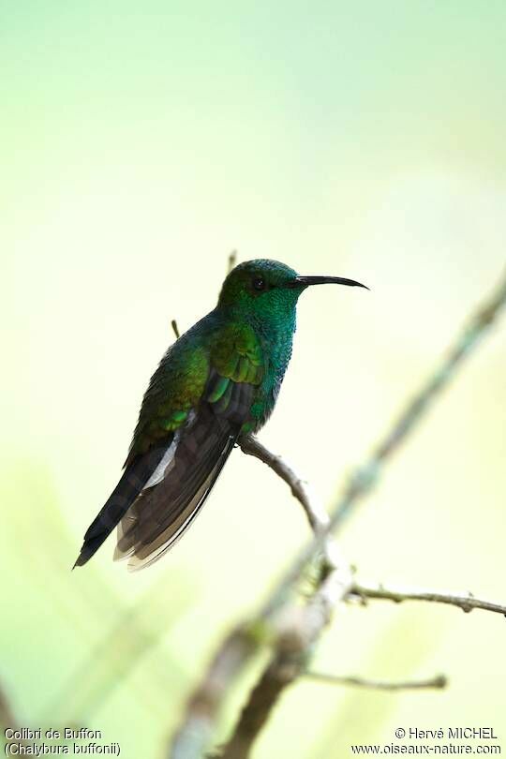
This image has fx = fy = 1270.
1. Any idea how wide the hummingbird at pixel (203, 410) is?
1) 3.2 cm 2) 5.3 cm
1
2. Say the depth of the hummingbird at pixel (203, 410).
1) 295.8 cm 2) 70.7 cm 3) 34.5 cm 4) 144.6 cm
3
